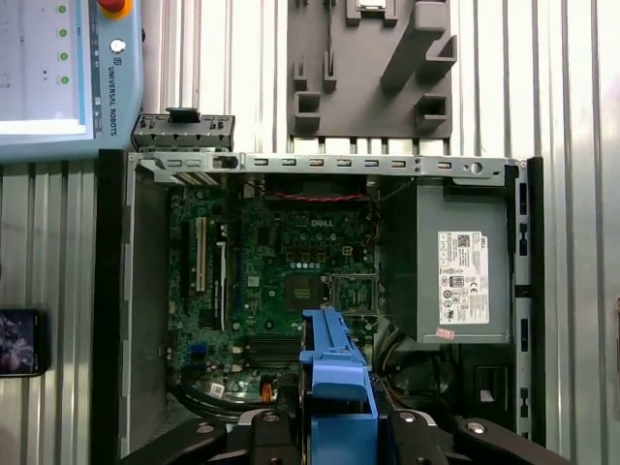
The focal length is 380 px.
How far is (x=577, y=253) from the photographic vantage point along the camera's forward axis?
0.482m

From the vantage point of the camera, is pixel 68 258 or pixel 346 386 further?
pixel 68 258

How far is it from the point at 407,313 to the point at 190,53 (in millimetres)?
403

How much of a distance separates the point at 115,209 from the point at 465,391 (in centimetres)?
42.3

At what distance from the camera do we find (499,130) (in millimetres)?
485

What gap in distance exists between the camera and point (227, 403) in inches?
15.02

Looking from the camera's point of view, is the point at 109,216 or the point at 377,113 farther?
the point at 377,113

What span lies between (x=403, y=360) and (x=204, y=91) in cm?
41.0

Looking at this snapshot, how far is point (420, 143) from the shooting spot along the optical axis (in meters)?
0.481

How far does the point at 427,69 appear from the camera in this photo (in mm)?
458

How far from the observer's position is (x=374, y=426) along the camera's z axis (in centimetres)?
11.6

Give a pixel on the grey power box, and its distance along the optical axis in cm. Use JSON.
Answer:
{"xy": [460, 263], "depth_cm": 32.1}

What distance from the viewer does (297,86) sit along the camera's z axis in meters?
0.464

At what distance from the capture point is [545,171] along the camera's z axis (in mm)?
485

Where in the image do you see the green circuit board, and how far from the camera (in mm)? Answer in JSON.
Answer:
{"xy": [271, 280], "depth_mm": 456}

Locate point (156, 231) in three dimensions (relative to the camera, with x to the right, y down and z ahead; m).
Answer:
(-0.160, -0.006, 0.398)

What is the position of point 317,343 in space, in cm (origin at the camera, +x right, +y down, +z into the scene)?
(0.3, 4.5, 16.1)

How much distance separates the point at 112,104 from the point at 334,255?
1.015ft

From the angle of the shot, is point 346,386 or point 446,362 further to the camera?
point 446,362
